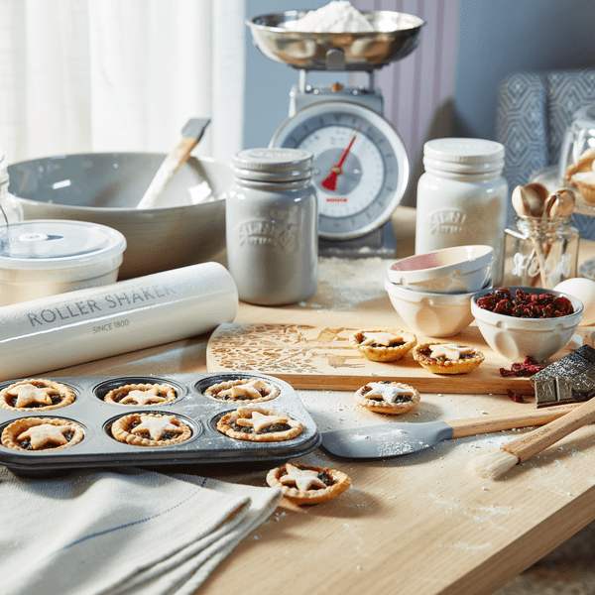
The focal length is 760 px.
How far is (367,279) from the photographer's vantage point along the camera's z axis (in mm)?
1464

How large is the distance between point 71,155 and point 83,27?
52 cm

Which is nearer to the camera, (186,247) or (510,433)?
(510,433)

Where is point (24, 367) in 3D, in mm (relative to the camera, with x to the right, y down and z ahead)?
(-366, 94, 1015)

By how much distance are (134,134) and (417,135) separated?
0.93 metres

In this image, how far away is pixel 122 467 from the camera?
79 centimetres

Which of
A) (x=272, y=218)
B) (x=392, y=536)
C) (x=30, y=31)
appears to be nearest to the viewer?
(x=392, y=536)

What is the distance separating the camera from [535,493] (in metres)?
0.79

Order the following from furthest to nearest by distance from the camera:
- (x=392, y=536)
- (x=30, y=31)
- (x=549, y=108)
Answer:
(x=549, y=108), (x=30, y=31), (x=392, y=536)

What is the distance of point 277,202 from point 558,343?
49 centimetres

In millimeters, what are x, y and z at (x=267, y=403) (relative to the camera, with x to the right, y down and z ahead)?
(-35, 123, 879)

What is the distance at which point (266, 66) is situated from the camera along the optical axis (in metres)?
2.75

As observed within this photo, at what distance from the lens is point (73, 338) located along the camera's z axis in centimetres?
105

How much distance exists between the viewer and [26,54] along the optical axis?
5.93 ft

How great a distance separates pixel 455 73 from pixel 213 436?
6.35ft

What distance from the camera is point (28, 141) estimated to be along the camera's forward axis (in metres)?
1.88

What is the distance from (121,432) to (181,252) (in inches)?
23.4

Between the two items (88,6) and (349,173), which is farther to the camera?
(88,6)

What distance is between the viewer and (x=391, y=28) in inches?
66.2

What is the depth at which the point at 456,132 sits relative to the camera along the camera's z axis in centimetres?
254

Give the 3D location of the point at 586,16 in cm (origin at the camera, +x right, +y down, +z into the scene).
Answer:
(92, -89, 241)

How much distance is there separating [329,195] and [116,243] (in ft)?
1.63

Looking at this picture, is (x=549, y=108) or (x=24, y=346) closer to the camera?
(x=24, y=346)
